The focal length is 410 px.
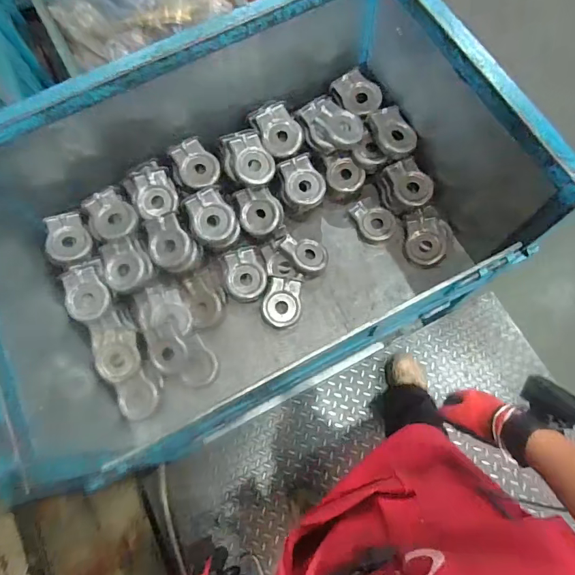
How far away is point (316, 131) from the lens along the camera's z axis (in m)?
0.98

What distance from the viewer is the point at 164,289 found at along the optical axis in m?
0.97

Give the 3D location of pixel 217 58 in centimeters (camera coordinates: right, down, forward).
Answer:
(-15.4, -50.5, 91.4)

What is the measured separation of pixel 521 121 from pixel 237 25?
0.53 meters

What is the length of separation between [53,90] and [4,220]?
0.924 ft

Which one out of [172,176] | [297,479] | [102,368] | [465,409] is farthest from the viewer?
[297,479]

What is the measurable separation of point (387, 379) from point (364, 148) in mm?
663

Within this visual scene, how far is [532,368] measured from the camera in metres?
1.22

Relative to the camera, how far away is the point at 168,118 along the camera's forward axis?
1.00 meters

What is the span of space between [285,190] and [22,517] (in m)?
0.80

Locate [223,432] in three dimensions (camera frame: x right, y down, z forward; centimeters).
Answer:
(-19.0, 42.7, 122.4)

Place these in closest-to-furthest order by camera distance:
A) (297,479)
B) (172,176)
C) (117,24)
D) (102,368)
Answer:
(102,368)
(172,176)
(297,479)
(117,24)

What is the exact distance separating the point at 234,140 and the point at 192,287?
13.87 inches

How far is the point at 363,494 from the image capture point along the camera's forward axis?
0.42 meters

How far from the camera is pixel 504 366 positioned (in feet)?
4.11

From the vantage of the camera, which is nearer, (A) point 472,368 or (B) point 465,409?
(B) point 465,409

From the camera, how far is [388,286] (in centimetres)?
103.8

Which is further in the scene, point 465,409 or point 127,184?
point 127,184

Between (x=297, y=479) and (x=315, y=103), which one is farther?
(x=297, y=479)

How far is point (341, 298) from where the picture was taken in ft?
3.52

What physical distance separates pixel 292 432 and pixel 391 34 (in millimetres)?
1051

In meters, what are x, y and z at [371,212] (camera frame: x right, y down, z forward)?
(0.214, -0.189, 1.053)

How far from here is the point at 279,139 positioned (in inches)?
38.48
